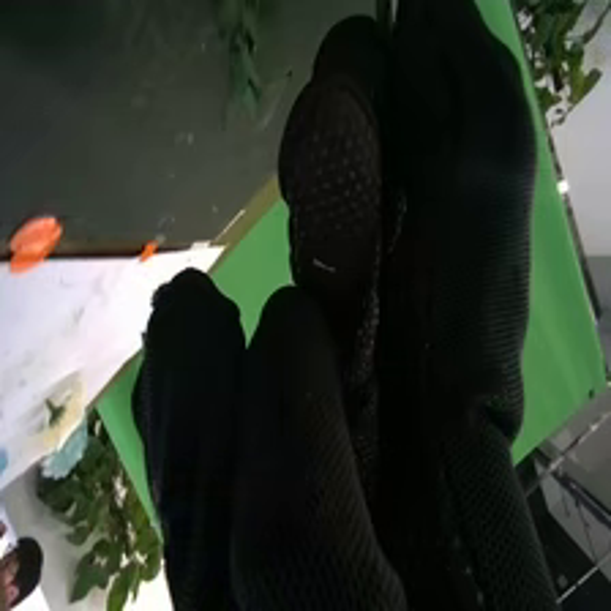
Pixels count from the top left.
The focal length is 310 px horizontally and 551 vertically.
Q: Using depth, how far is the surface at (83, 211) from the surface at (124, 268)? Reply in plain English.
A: The surface at (124, 268) lies at a distance from the surface at (83, 211) of about 0.075 meters.
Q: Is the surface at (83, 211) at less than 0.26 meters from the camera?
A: yes
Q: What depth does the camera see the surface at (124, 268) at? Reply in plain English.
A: From where the picture was taken, the surface at (124, 268) is about 0.184 meters away.
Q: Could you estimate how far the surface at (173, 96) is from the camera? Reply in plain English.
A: Looking through the camera, the surface at (173, 96) is about 0.110 meters away.
